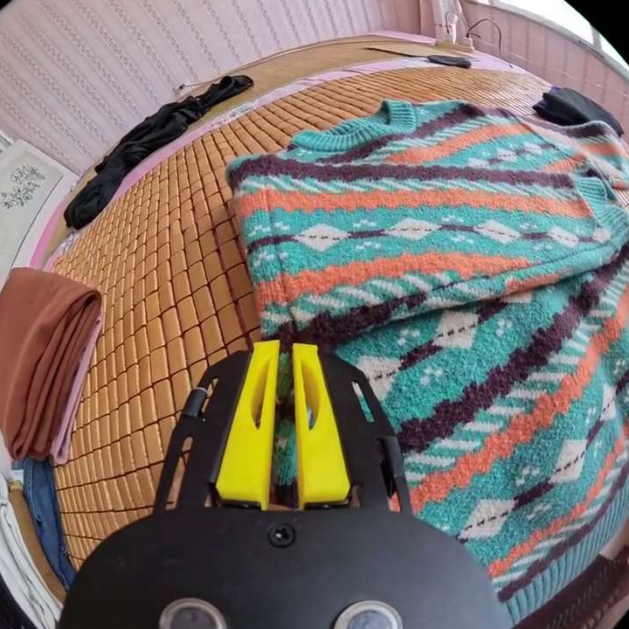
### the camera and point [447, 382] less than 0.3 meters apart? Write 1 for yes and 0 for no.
1

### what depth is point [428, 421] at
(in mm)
163 millimeters

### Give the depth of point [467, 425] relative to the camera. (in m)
0.156 meters

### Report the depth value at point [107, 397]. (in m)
0.252 meters

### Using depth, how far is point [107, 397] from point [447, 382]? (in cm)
40.5 centimeters

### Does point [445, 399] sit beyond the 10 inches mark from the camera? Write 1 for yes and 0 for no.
0

